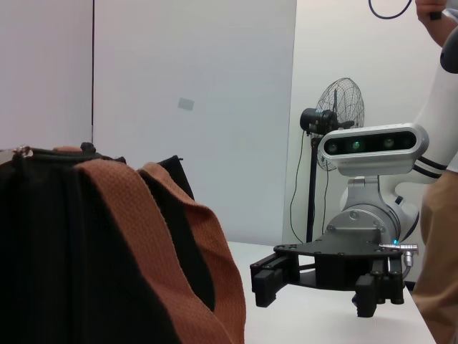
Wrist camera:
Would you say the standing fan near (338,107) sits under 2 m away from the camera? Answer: No.
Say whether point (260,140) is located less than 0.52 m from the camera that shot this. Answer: No.
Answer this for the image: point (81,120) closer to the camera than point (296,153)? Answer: Yes.
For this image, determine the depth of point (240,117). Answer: Approx. 0.836 m.
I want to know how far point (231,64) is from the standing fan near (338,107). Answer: Approx. 1.955 m.
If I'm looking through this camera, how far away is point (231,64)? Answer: Approx. 0.829 m.
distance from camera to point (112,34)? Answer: Approx. 0.870 m.
